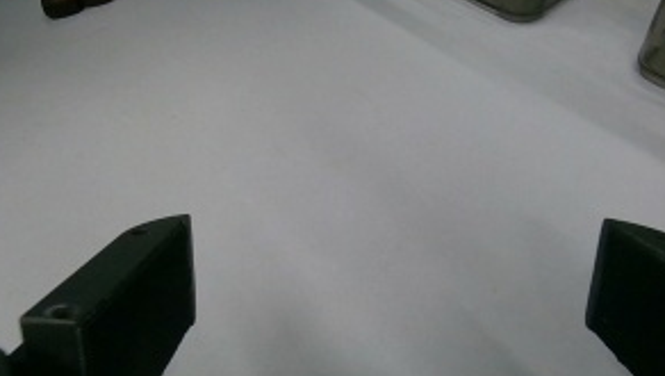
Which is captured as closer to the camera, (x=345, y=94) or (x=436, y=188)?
(x=436, y=188)

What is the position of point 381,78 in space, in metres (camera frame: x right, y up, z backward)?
(0.019, 0.042, -0.191)

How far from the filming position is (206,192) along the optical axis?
0.17 m

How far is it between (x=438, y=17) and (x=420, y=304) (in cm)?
13.1

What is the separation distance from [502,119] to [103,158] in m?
0.14

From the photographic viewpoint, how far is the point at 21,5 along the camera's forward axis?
0.27 meters

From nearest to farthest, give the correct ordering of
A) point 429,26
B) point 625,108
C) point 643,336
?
point 643,336, point 625,108, point 429,26

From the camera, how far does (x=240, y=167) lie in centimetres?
17.3

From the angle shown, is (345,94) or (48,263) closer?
(48,263)

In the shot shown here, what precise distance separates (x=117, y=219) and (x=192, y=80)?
7.0 cm

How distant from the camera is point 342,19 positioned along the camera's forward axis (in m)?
0.22

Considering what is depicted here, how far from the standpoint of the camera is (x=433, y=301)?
13.3 cm

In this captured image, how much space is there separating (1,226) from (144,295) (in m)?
0.13

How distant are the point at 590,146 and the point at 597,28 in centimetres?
6.3

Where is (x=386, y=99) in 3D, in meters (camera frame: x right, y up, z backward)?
(0.020, 0.033, -0.184)

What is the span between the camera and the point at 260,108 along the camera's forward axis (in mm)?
190

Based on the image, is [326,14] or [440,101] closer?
[440,101]

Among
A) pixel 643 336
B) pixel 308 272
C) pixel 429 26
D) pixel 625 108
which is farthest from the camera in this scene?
pixel 429 26

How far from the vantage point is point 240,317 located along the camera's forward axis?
5.44 inches

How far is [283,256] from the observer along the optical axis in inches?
5.86

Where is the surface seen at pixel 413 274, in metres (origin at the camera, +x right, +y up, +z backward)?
(0.023, -0.025, -0.139)

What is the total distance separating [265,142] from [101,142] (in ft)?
0.21

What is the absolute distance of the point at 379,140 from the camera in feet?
0.56
